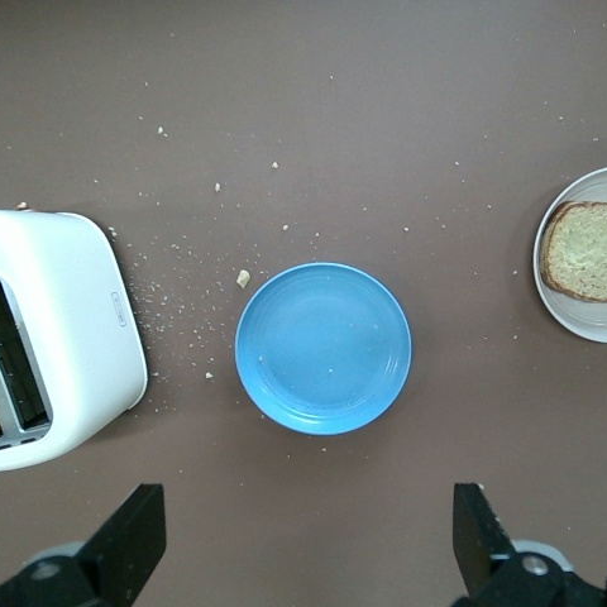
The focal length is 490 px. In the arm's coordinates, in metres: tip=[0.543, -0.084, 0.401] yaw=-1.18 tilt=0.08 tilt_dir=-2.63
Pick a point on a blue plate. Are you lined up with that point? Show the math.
Blue plate: pixel (321, 331)
Going straight down, the gripper lands at: (329, 306)
Error right in the picture ≈ -0.010 m
Error up in the picture ≈ -0.029 m
Picture right, in the arm's axes = (cos(yaw), sin(yaw)) = (cos(-1.18), sin(-1.18)) = (0.381, -0.925)
Picture up, in the arm's axes = (-sin(yaw), cos(yaw)) = (0.925, 0.381)
Move = error right · picture right + error up · picture up = -0.010 · (0.381, -0.925) + (-0.029) · (0.925, 0.381) = (-0.031, -0.002) m
Target = tip + move = (0.543, -0.084) + (-0.031, -0.002) = (0.512, -0.086) m
Length of the move = √((-0.031)² + (-0.002)²) = 0.031 m
Lined up (within 0.02 m)? 0.031 ≥ 0.02, so no
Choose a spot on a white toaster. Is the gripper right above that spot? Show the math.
White toaster: pixel (32, 281)
Going straight down, the gripper lands at: (329, 306)
Error right in the picture ≈ -0.241 m
Error up in the picture ≈ 0.052 m
Picture right, in the arm's axes = (cos(yaw), sin(yaw)) = (cos(-1.18), sin(-1.18)) = (0.381, -0.925)
Picture up, in the arm's axes = (-sin(yaw), cos(yaw)) = (0.925, 0.381)
Move = error right · picture right + error up · picture up = -0.241 · (0.381, -0.925) + 0.052 · (0.925, 0.381) = (-0.044, 0.243) m
Target = tip + move = (0.543, -0.084) + (-0.044, 0.243) = (0.499, 0.159) m
Length of the move = √((-0.044)² + 0.243²) = 0.247 m
Lined up (within 0.02 m)? 0.247 ≥ 0.02, so no
